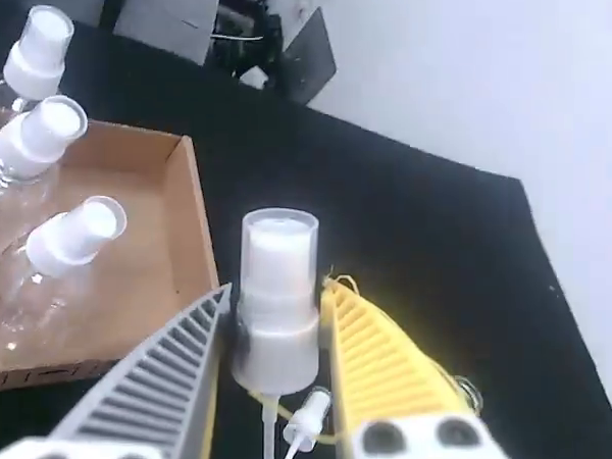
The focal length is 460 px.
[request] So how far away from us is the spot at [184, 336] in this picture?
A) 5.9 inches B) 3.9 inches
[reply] B)
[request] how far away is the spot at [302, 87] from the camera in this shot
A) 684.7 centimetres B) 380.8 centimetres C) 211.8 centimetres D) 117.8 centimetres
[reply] D)
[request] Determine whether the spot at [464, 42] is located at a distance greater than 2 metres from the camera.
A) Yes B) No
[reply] B)
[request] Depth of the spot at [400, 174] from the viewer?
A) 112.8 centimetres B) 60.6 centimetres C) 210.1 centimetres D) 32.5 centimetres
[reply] B)
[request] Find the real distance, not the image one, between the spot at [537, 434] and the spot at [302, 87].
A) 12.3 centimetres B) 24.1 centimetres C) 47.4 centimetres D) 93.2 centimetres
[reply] D)
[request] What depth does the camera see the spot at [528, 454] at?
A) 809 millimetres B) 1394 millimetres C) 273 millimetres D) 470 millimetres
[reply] D)
